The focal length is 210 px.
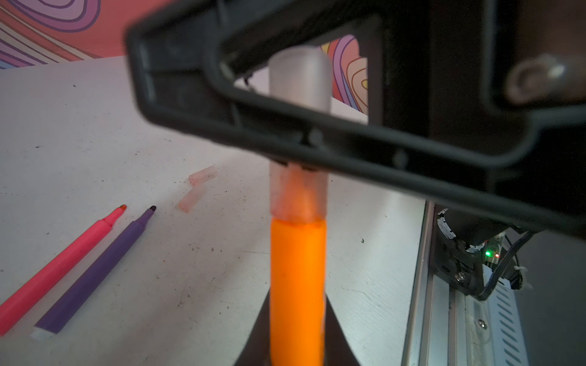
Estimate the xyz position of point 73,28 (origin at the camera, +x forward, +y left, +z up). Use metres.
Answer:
(0.413, 0.449, 0.284)

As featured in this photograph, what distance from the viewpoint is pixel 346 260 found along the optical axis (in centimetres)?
26.4

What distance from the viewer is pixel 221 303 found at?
0.201 m

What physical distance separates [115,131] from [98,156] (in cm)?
5.6

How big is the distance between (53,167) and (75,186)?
0.044 metres

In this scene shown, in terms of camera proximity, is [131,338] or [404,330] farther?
[404,330]

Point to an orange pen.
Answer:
(298, 269)

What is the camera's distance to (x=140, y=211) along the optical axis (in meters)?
0.240

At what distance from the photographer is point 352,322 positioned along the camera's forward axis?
218mm

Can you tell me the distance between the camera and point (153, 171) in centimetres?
28.1

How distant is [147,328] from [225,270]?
0.074 metres

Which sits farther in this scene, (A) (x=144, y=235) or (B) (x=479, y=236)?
(B) (x=479, y=236)

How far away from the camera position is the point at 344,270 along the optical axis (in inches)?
10.01

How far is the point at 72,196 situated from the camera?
23.3cm

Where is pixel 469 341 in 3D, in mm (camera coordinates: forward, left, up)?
(232, -197, -172)

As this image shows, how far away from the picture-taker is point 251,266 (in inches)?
9.06

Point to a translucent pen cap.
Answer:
(298, 196)

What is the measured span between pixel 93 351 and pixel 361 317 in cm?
23.8

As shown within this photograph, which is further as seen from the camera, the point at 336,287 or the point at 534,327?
the point at 534,327
